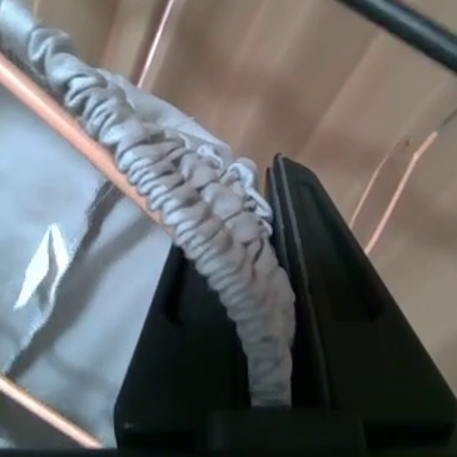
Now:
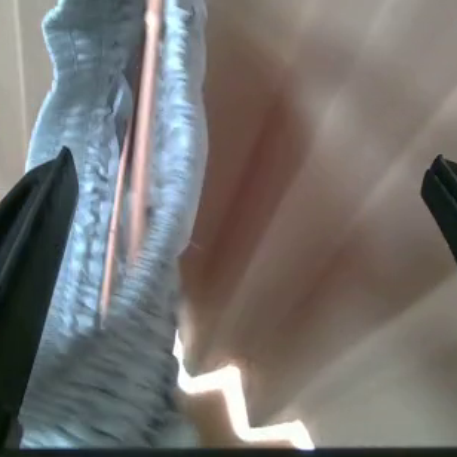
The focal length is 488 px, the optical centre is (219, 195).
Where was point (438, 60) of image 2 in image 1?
[302, 67]
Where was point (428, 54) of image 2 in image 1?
[297, 64]
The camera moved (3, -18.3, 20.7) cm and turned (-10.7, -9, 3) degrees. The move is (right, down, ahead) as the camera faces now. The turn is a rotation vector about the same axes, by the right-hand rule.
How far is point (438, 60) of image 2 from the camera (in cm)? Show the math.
Same point in image 1: (302, 67)
Lens distortion: small
With the camera's turn undone = (302, 67) rotated by (10.7, 9, -3) degrees = (383, -52)
Disparity in y = -52 - 60 = -112 px
Pixels from centre = -52 - 195 = -247 px
Depth = (focal length * move down - pixels from centre * move ahead) / disparity = (488 * (-18.3) - (-247) * 20.7) / (-112) = (-8930.4 - (-5112.9)) / (-112) = -3817.5 / (-112) = 34.1 cm
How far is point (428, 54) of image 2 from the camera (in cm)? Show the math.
Same point in image 1: (297, 64)
Lens distortion: small
With the camera's turn undone = (297, 64) rotated by (10.7, 9, -3) degrees = (377, -55)
Disparity in y = -55 - 54 = -109 px
Pixels from centre = -55 - 195 = -250 px
Depth = (focal length * move down - pixels from centre * move ahead) / disparity = (488 * (-18.3) - (-250) * 20.7) / (-109) = (-8930.4 - (-5175)) / (-109) = -3755.4 / (-109) = 34.5 cm
